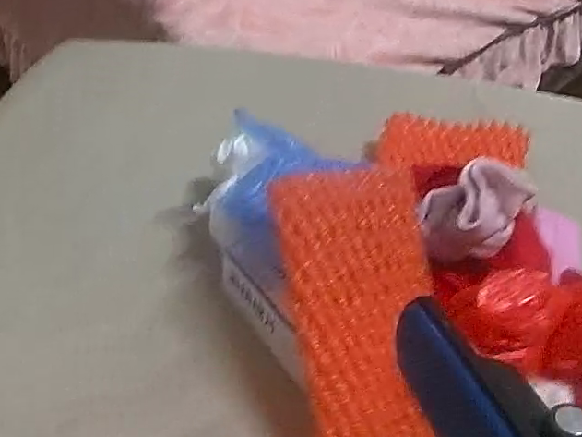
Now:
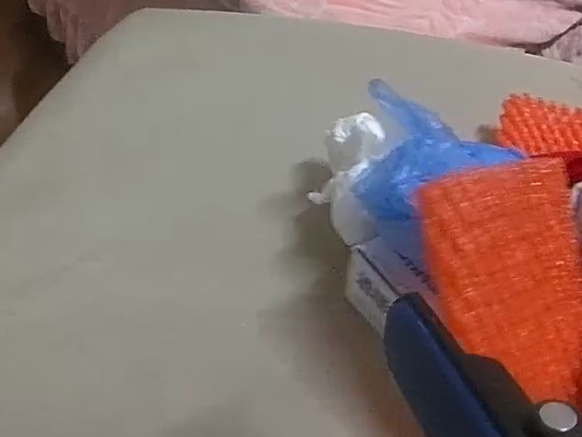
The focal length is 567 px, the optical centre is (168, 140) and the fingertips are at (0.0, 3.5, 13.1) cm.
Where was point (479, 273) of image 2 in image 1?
[324, 272]
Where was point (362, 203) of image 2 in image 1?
[227, 213]
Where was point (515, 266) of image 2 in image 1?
[359, 266]
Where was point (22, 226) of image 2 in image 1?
out of view
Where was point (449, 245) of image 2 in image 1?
[297, 247]
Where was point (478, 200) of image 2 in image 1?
[324, 207]
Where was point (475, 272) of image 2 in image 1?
[320, 270]
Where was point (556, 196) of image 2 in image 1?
[401, 202]
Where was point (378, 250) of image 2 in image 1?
[243, 254]
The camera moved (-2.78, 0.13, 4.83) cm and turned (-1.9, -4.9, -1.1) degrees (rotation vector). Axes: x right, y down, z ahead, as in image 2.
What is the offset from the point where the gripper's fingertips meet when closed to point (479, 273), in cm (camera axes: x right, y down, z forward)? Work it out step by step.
In image 1: (324, 272)
Lens distortion: too large to triangulate
Depth ≈ 15.3 cm
Right of the camera ≈ 9.6 cm
Down from the camera ≈ 4.1 cm
Offset = (right, down, depth) − fingertips = (9.6, 4.1, 15.3) − (0.0, 3.5, 13.1) = (9.6, 0.6, 2.2) cm
Is that point where the fingertips would close? no
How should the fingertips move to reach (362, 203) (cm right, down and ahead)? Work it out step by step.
In image 1: (227, 213)
Lens distortion: too large to triangulate
Depth ≈ 21.9 cm
Right of the camera ≈ 7.8 cm
Down from the camera ≈ 2.5 cm
Offset = (right, down, depth) − fingertips = (7.8, 2.5, 21.9) − (0.0, 3.5, 13.1) = (7.8, -1.0, 8.8) cm
Is that point where the fingertips would close? no
